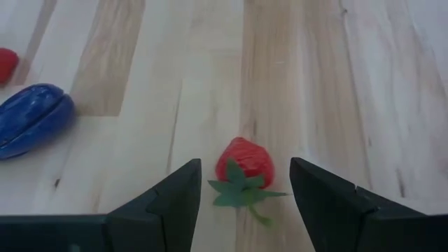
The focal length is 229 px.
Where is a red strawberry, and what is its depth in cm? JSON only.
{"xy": [244, 164], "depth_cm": 11.6}
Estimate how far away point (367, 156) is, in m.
0.139
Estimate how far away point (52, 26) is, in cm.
20.8
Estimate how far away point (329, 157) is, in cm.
14.1
